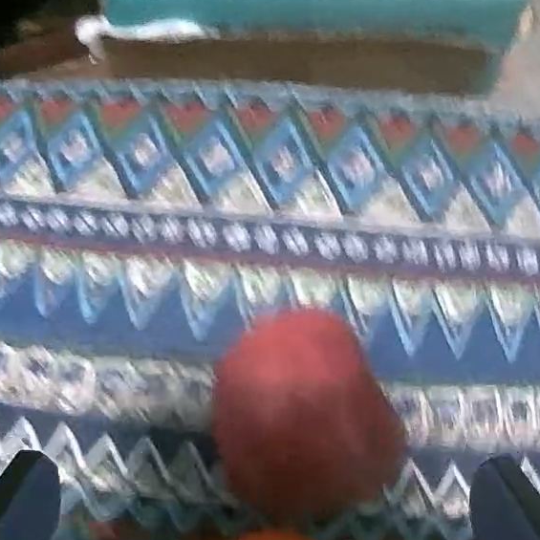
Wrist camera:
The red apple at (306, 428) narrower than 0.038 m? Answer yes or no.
no

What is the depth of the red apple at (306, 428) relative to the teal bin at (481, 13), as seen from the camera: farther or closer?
closer

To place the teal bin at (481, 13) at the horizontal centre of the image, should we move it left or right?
left

